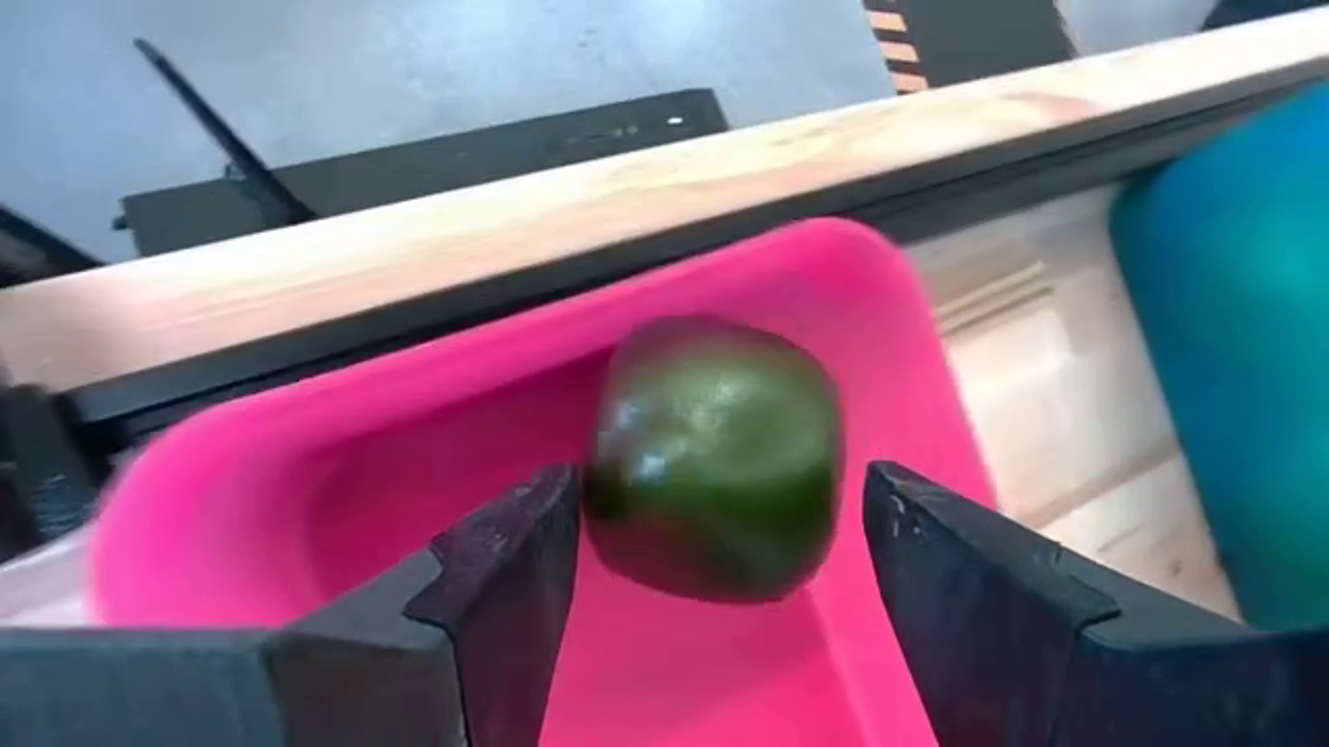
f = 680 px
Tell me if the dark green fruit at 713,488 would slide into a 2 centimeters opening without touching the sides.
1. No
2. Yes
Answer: 1
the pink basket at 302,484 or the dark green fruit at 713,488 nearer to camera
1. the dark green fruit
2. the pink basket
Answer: 1
